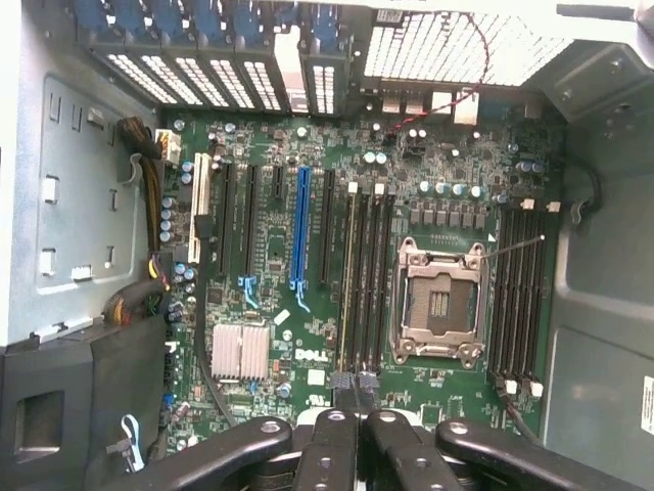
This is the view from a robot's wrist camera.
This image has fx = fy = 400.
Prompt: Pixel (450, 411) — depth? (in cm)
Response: 33.0 centimetres

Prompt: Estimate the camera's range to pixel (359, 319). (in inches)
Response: 12.8 inches

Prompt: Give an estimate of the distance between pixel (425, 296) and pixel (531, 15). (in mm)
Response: 203 millimetres

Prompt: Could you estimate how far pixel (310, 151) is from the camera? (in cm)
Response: 32.6 centimetres

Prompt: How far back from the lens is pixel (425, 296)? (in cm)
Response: 32.4 centimetres

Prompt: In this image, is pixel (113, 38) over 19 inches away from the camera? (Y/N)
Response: N

